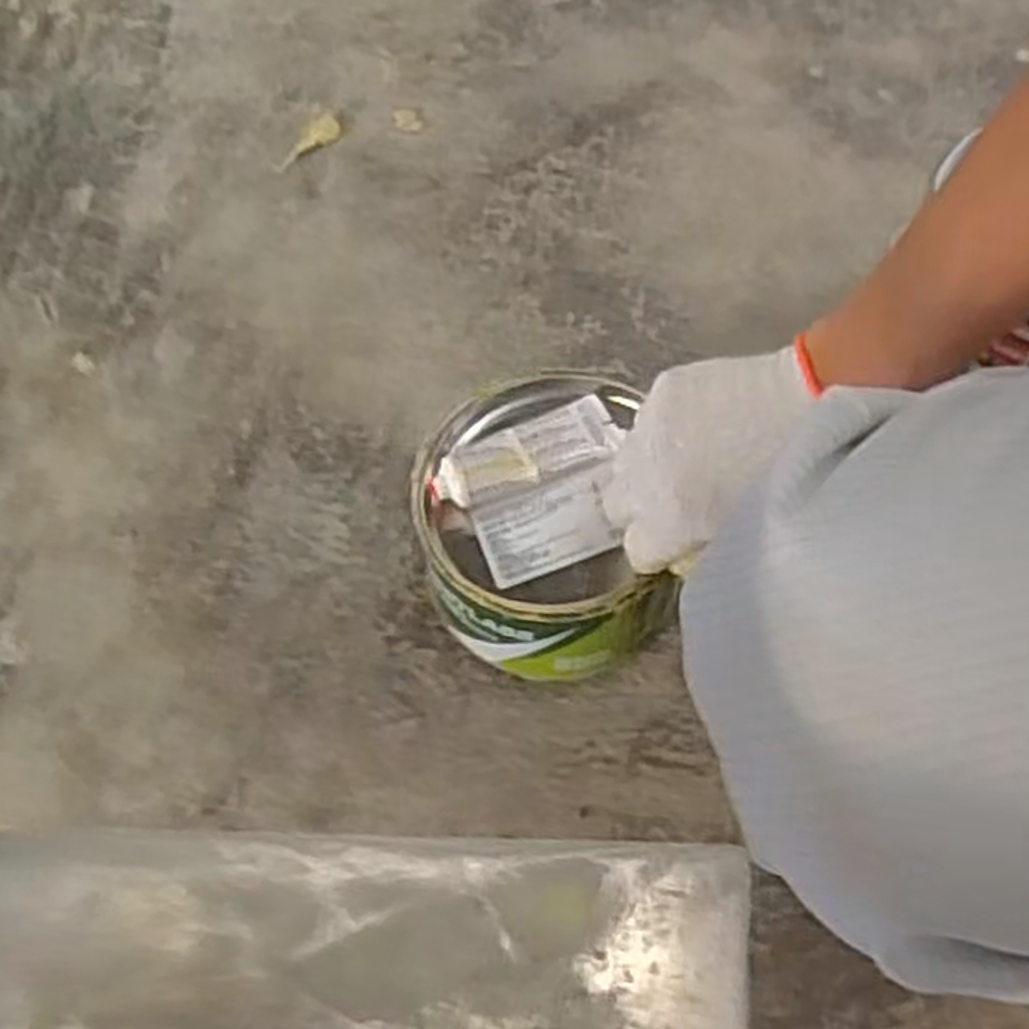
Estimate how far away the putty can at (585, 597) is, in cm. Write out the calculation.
Edges: (541, 376), (541, 683)
True size: about 17.7 cm
Size in the image = 683 - 376 = 307 px
Focal length: about 1110 px
Depth = focal length * true size / size in the image = 1110 * 17.7 / 307 = 64.0 cm
